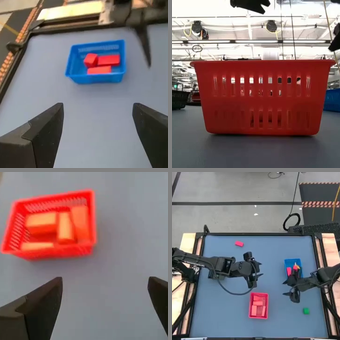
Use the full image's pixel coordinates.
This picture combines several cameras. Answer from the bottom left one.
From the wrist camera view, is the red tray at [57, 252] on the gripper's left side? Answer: Yes
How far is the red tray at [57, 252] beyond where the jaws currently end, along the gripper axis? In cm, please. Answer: 13.4 cm
